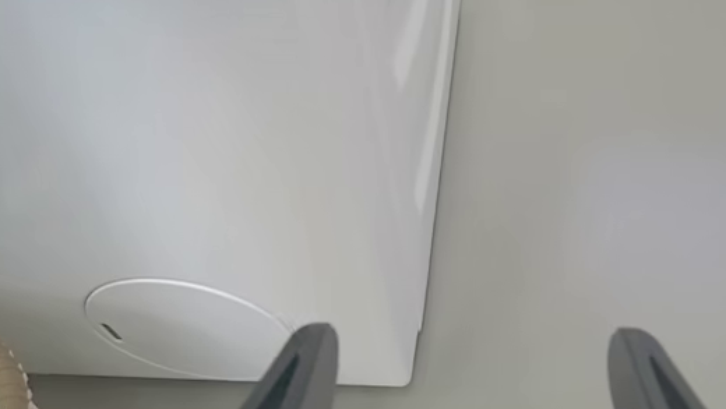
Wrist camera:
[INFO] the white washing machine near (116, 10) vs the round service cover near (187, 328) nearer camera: The white washing machine
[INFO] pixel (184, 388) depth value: 42.1 centimetres
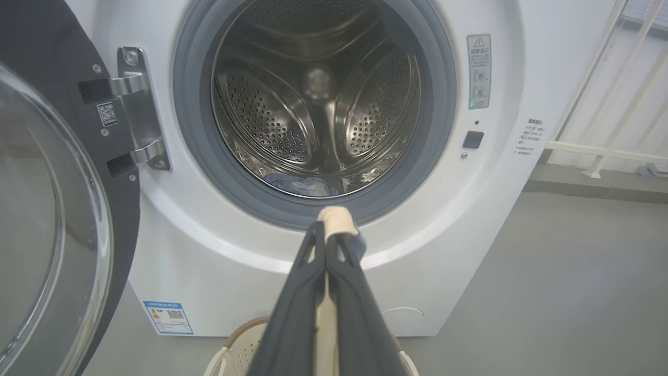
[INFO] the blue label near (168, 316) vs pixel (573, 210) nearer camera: The blue label near (168, 316)
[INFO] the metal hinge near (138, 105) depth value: 26.3 centimetres
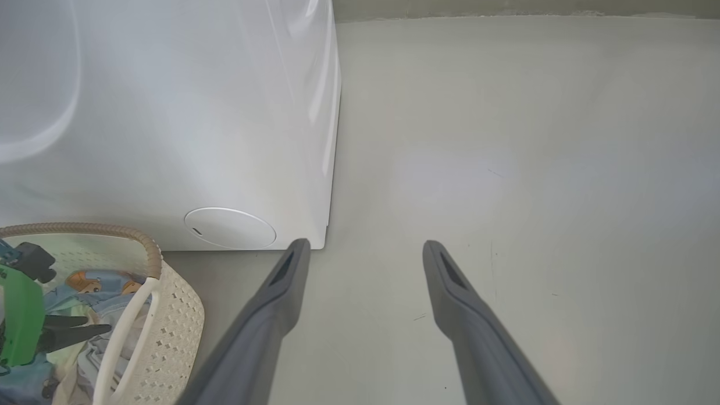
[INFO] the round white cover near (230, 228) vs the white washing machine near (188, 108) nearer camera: The white washing machine
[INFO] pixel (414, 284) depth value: 36.5 centimetres
